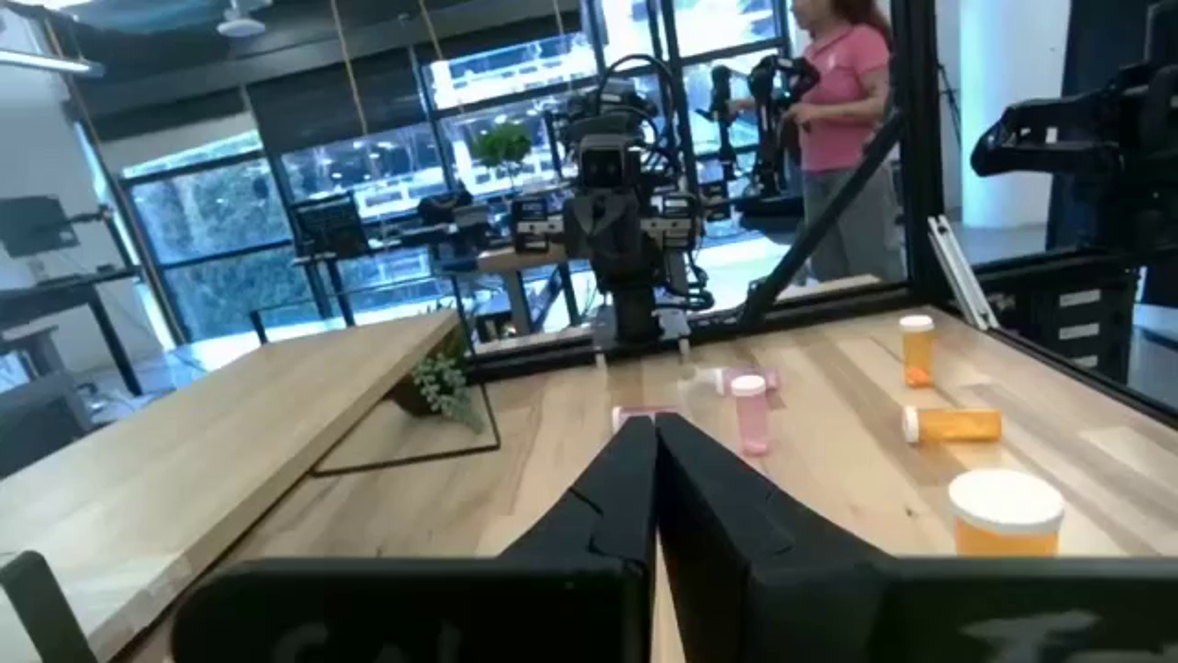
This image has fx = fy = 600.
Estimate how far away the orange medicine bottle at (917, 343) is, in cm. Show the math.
Real size ≈ 6.7 cm
Edge pixels: (917, 315), (917, 387)
Apparent size = 387 - 315 = 72 px
Distance = focal length * real size / apparent size = 600 * 6.7 / 72 = 55.8 cm
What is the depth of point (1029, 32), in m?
3.47
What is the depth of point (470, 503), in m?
0.50
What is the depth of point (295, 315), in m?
4.32
